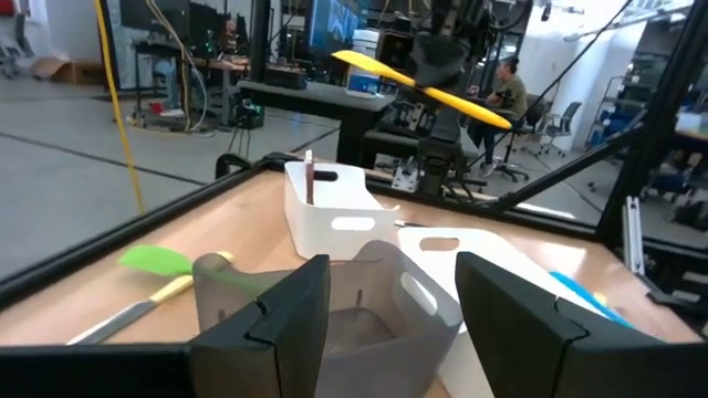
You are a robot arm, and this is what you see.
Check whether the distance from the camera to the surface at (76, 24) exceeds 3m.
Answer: yes
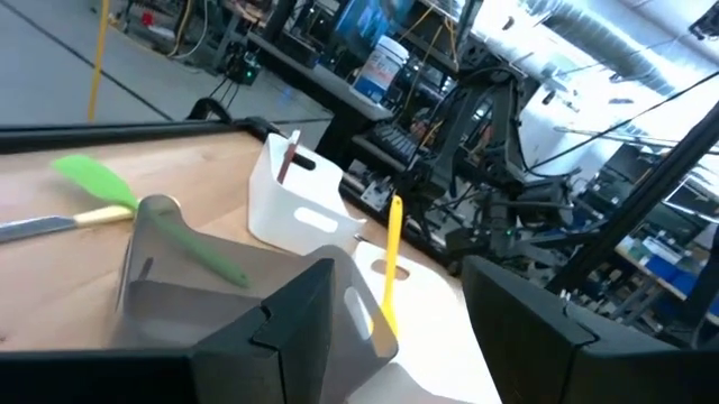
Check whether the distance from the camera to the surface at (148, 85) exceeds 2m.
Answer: yes
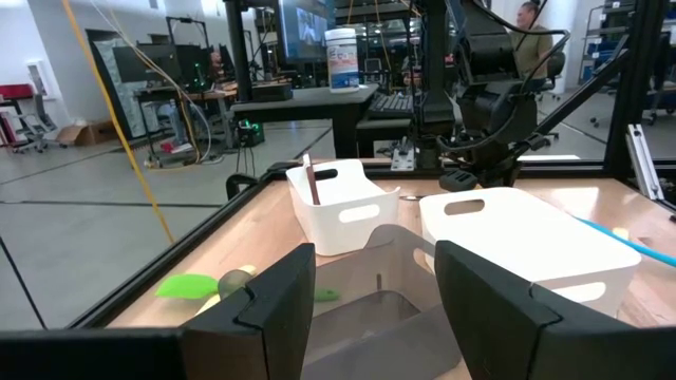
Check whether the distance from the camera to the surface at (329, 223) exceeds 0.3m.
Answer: yes
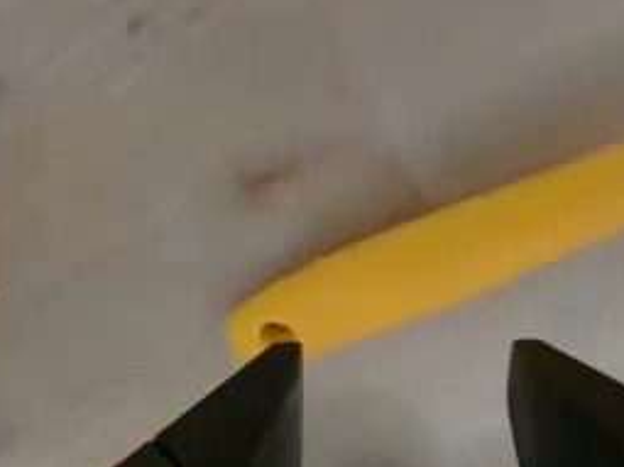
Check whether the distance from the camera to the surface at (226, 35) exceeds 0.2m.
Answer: no
